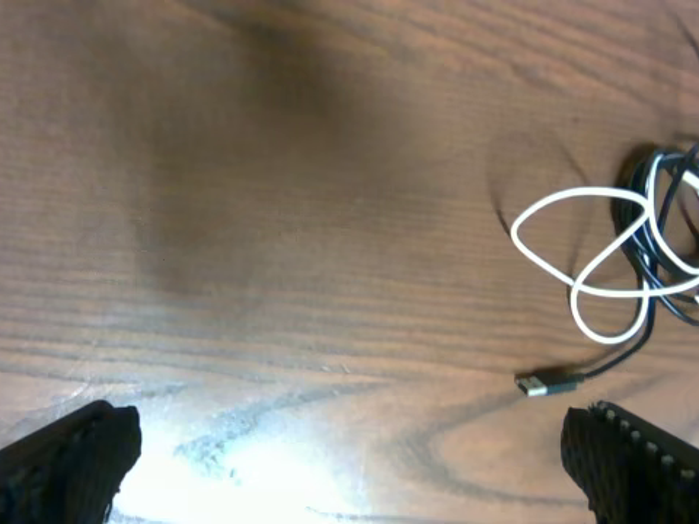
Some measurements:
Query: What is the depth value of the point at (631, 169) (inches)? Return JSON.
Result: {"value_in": 12.1}
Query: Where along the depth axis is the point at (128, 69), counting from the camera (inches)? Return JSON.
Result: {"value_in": 8.9}
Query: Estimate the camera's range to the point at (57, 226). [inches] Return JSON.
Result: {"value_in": 8.5}
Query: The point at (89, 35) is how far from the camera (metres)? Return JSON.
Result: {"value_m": 0.223}
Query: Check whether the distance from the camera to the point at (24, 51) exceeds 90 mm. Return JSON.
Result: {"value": true}
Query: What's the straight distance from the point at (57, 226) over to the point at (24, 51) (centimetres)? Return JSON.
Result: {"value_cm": 8.1}
